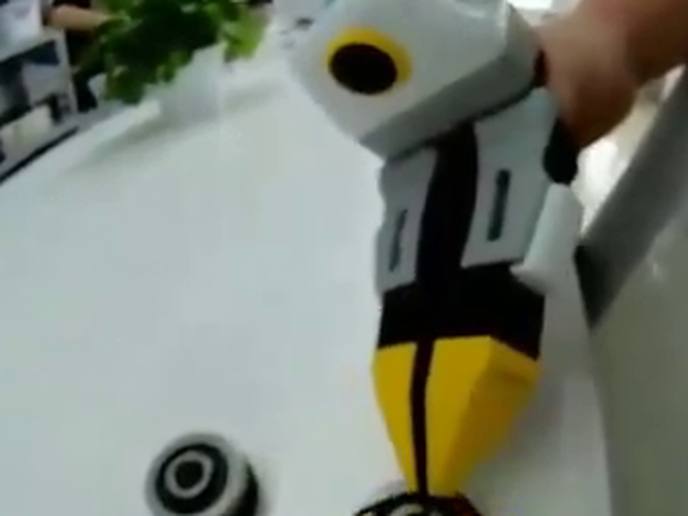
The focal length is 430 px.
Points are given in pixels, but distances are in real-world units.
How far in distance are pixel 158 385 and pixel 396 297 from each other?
0.453ft

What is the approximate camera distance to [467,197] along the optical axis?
158 mm

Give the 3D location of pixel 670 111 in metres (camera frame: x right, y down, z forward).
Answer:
(0.183, -0.095, 0.191)

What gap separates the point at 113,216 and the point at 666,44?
493 millimetres

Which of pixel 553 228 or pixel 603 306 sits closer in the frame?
pixel 553 228

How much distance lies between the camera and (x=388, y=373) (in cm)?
13.7

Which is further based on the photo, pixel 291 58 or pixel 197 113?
pixel 197 113

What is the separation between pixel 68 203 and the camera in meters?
0.517

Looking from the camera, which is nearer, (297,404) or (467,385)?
(467,385)

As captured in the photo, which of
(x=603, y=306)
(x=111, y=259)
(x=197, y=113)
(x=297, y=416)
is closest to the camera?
(x=297, y=416)

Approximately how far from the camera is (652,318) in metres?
0.192

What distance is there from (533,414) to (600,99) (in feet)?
0.474

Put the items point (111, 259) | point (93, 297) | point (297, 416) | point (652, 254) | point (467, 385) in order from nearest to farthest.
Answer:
point (467, 385)
point (297, 416)
point (652, 254)
point (93, 297)
point (111, 259)

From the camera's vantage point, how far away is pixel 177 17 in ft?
2.103

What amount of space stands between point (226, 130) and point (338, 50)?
0.548 metres

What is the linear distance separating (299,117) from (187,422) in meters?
0.513

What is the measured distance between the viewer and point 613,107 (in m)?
0.167

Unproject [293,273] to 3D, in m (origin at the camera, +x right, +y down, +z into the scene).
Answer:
(-0.032, 0.009, 0.273)

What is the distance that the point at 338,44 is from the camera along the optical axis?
0.427 ft

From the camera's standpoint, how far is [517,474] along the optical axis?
139 millimetres

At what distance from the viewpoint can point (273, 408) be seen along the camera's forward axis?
0.185m

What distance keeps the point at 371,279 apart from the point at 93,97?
1.434m

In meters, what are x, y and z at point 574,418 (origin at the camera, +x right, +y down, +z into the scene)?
(0.095, 0.066, 0.154)
